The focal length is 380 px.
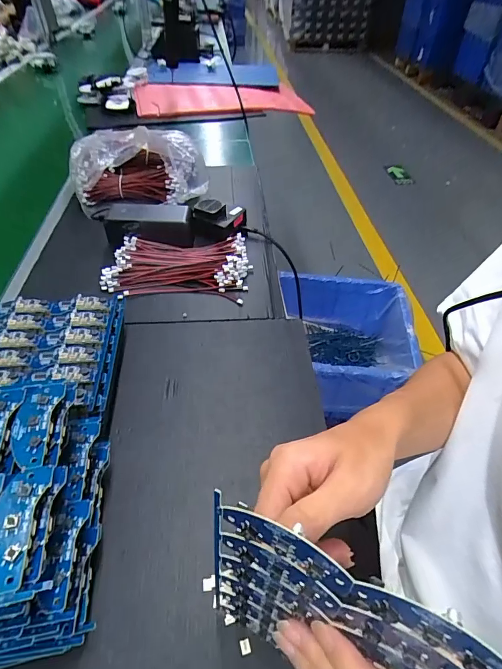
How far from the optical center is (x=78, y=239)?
1.987ft

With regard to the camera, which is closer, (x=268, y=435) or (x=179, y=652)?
(x=179, y=652)

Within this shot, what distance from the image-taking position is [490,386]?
0.316m

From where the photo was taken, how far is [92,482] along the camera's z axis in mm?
313

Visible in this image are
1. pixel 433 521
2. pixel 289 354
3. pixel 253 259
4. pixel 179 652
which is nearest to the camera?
pixel 179 652

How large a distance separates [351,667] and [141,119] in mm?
1159

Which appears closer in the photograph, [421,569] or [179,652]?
[179,652]

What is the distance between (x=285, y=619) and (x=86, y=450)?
0.185 metres

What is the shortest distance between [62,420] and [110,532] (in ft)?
0.383

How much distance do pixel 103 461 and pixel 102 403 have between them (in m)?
0.056

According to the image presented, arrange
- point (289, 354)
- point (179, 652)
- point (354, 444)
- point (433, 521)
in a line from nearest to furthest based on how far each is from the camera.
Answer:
point (354, 444)
point (179, 652)
point (433, 521)
point (289, 354)

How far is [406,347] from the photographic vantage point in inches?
45.38

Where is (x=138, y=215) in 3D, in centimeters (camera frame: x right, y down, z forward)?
(-17.2, -18.3, 58.7)

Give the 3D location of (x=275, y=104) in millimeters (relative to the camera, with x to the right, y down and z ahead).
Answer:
(74, -686, 1139)

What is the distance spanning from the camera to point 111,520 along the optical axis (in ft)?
1.073

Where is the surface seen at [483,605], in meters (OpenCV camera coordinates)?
(0.214, 0.249, 0.351)

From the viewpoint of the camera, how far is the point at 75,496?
27.1 cm

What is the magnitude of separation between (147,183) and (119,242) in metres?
0.145

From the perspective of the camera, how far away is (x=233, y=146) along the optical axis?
0.944m

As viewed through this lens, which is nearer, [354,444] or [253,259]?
[354,444]

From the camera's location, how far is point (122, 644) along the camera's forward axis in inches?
10.68

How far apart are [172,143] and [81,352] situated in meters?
0.474

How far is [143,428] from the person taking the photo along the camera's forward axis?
0.390 meters
